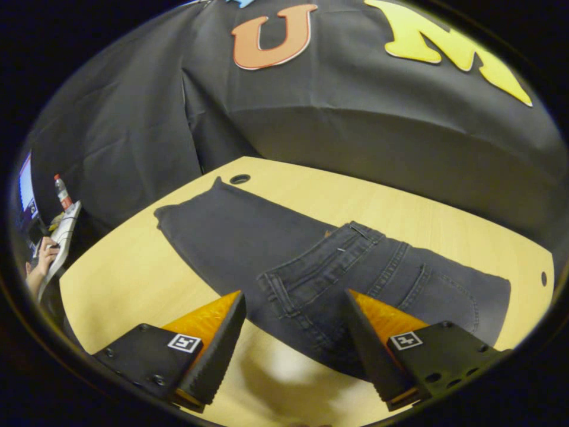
the pale wood-grain counter seen at [136, 284] vs the point at [421, 223] closest: The pale wood-grain counter seen at [136, 284].
shallower of the point at [323, 187] and the point at [359, 110]: The point at [359, 110].
which nearer the point at [375, 200] or the point at [144, 262]: The point at [144, 262].
3D distance between the pale wood-grain counter seen at [136, 284] and the point at [421, 223]: 0.499 metres.
depth of the point at [355, 116]: 0.324 metres.
